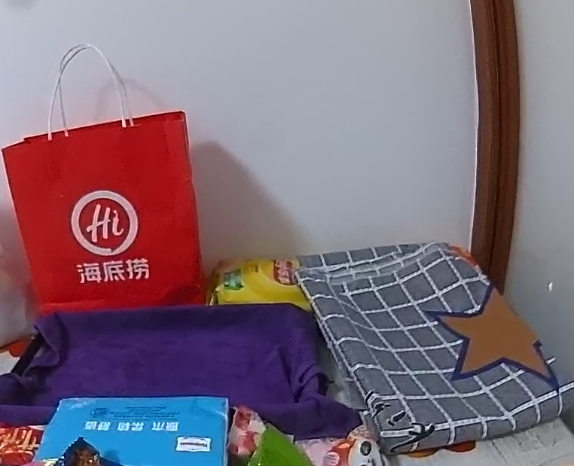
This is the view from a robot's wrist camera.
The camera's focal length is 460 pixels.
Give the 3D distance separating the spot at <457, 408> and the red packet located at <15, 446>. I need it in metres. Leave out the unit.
0.424

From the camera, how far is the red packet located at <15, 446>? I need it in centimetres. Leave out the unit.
33.5

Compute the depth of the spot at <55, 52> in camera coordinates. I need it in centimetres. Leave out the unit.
57.2

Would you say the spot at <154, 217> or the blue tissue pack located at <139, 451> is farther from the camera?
spot at <154, 217>

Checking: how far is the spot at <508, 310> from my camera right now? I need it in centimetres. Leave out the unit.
54.9

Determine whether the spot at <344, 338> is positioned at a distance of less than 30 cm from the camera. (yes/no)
no

